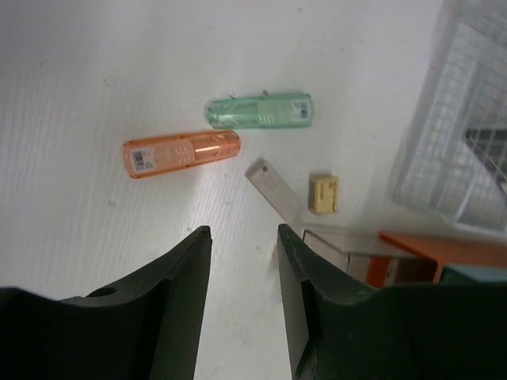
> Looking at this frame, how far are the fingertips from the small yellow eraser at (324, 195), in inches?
about 5.4 in
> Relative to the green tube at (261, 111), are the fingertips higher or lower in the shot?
lower
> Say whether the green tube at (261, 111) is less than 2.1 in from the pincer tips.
no
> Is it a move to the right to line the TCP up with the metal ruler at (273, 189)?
yes
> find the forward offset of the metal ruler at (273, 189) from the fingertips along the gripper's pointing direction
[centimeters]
about 8.4 cm
